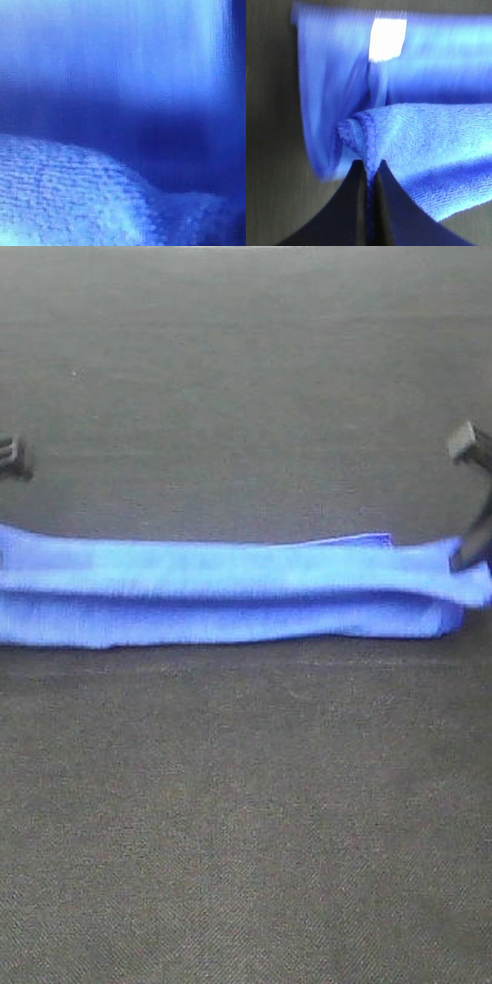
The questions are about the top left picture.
Is the gap between the camera and the spot at (179, 40) smaller than 70 millimetres?
no

What is the distance between the camera and the spot at (148, 147)?
171 millimetres

does the spot at (191, 125) exceed 74 millimetres in distance from the camera
yes

What's the distance from my viewpoint to the spot at (40, 78)?
188 millimetres

Is the spot at (183, 112) less than 300 millimetres out from the lens?
yes

Where along the depth axis is the spot at (133, 74), counting from the camera?
169 millimetres

Distance of the spot at (105, 133) from the lens?
178 millimetres

